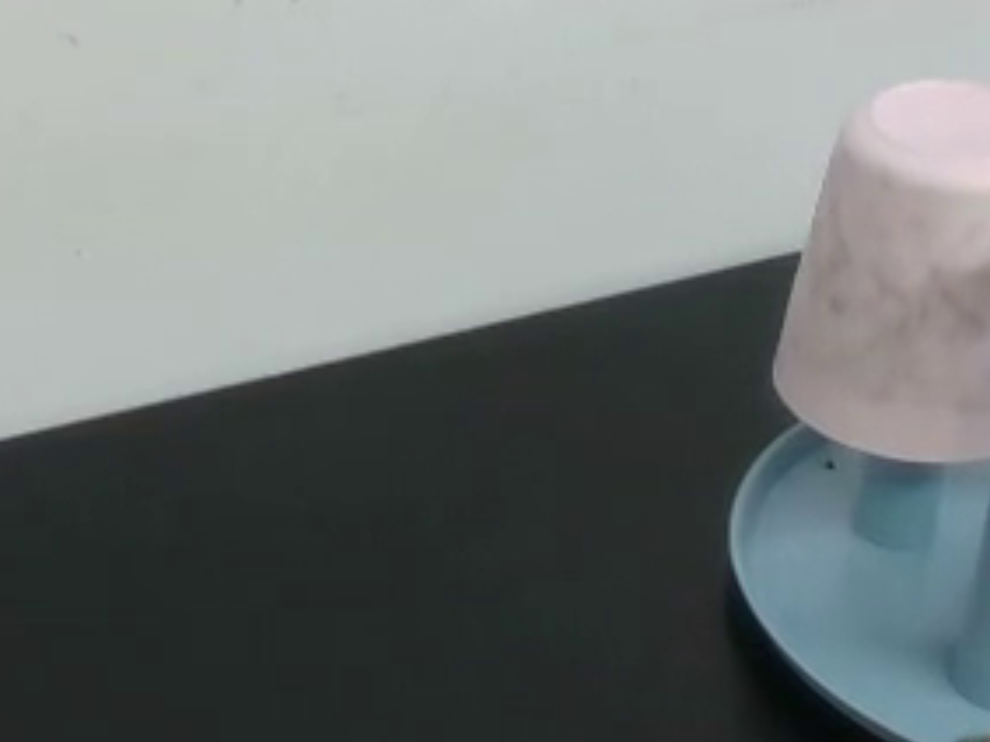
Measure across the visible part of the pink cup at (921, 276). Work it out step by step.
Actual span ≈ 10.6 cm
Edge pixels: (871, 456), (975, 85)
Apparent span = √((975 - 871)² + (456 - 85)²) = 385 px
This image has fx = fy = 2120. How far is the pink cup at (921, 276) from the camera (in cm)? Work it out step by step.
Depth = focal length · actual span / apparent span = 2120 · 10.6 / 385 = 58.4 cm
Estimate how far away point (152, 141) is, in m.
0.678
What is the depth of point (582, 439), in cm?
69.8
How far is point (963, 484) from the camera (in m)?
0.659
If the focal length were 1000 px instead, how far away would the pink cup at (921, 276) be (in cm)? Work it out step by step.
Depth = focal length · actual span / apparent span = 1000 · 10.6 / 385 = 27.5 cm
